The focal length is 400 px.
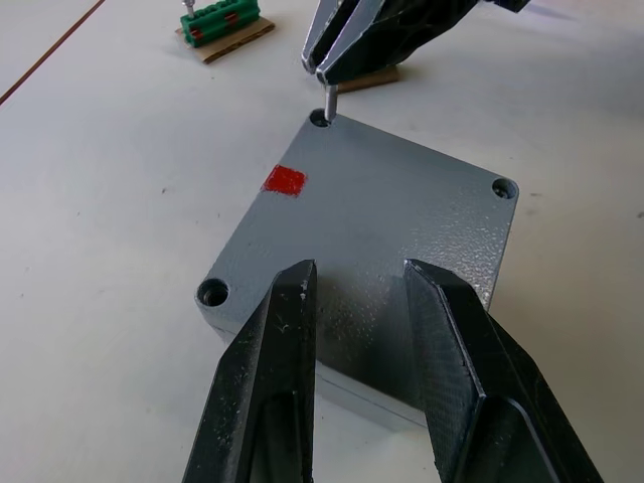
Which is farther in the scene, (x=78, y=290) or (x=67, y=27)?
(x=67, y=27)

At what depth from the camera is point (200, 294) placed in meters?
0.101

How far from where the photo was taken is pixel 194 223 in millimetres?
174

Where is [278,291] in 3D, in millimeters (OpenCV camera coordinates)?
(-9, 10, 77)

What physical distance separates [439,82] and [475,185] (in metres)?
0.130

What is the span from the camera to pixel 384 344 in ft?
0.320

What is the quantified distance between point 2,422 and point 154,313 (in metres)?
0.059

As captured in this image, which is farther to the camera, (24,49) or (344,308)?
(24,49)

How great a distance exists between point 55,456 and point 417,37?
177 mm

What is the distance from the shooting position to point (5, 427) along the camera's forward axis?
0.438ft

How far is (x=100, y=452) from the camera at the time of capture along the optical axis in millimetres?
132

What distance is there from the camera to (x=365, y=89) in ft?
0.724

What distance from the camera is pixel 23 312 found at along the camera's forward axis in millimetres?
151

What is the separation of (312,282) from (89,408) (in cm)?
10.6

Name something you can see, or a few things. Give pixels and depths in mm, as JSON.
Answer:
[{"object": "screw", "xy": [329, 101], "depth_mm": 126}, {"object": "lid", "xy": [382, 226], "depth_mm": 114}]

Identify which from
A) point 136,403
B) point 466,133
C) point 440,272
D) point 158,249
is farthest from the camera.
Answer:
point 466,133

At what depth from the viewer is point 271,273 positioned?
105mm

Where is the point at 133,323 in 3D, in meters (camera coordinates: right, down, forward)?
(-0.073, 0.032, 0.152)
